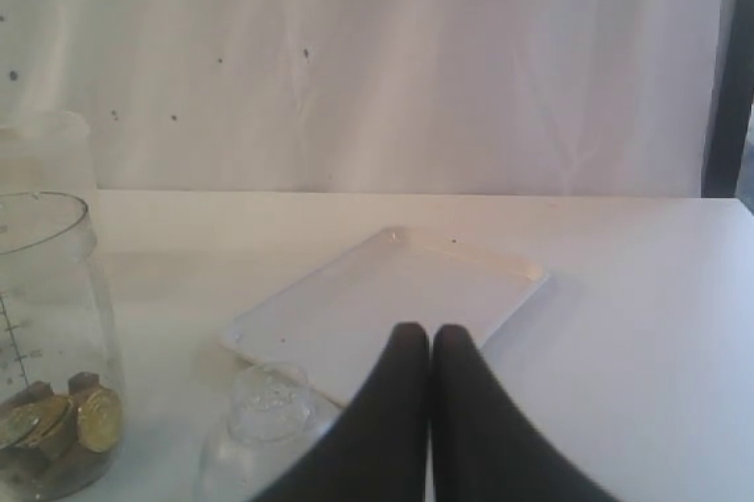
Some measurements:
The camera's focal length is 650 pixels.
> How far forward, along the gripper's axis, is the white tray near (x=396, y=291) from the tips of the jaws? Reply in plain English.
Close to 39.6 cm.
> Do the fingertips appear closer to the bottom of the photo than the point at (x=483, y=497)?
No.
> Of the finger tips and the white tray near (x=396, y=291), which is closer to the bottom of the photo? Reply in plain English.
The finger tips are nearer the bottom of the photo than the white tray near (x=396, y=291).
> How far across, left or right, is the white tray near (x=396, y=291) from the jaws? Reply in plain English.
Probably 1.8 cm to the left.
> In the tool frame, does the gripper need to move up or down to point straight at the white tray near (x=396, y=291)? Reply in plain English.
It's down in the gripper's frame.
